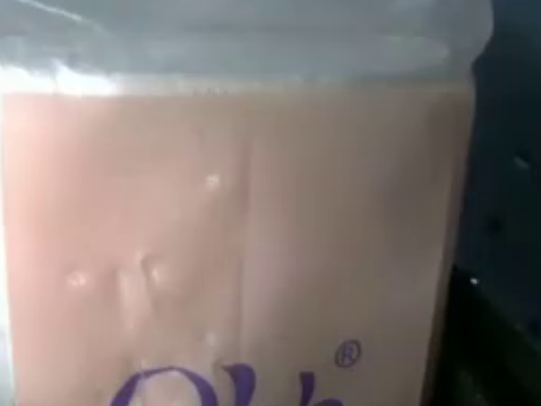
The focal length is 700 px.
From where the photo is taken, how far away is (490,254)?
0.27m

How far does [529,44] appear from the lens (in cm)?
23.8

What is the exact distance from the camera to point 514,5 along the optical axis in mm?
236

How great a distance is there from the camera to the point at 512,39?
0.788ft

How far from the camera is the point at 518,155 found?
25.3 cm
